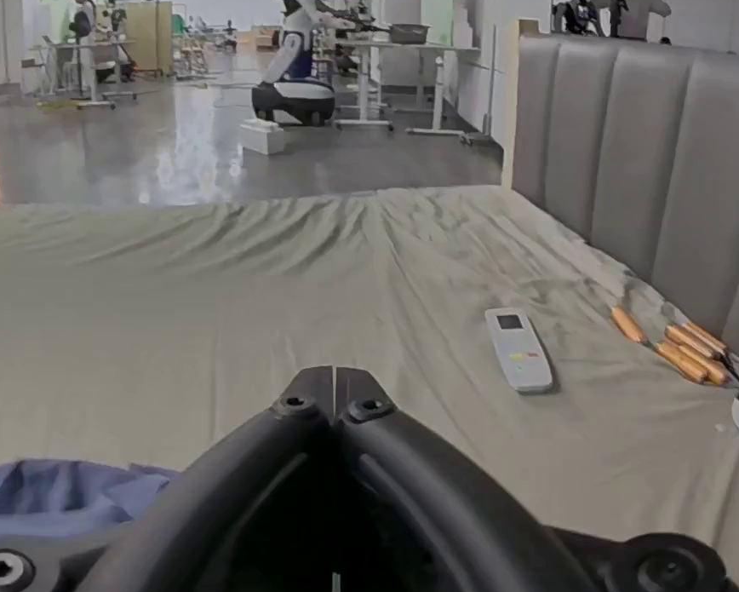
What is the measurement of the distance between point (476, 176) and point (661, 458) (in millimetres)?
2595

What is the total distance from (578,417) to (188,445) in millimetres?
375

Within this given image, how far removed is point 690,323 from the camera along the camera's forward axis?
0.568 metres

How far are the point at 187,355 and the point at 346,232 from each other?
1.327ft

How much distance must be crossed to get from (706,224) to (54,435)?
2.558 feet

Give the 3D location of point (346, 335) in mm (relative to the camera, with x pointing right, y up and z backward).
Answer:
(-27, -48, -589)

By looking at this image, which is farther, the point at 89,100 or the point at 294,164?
the point at 89,100

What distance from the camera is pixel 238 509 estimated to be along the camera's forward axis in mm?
73

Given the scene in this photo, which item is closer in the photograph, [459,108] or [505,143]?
[505,143]

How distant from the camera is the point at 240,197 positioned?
94.32 inches

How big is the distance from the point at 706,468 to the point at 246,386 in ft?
1.539

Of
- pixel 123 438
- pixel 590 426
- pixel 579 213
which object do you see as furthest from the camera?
pixel 579 213

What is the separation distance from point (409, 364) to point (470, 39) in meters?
3.464

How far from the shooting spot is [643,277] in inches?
26.48

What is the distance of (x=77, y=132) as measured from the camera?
3.655m

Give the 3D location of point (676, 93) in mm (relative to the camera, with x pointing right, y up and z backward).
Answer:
(427, 246, -535)

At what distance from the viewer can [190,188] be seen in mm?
2563

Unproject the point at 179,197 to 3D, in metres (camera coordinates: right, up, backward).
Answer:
(-1.025, 0.499, -2.428)

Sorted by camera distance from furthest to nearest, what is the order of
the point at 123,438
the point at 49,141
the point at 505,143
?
the point at 49,141 → the point at 505,143 → the point at 123,438

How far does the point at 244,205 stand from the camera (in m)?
0.935

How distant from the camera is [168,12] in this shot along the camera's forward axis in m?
5.243

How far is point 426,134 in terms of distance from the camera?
147.43 inches

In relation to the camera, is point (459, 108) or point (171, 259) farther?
point (459, 108)
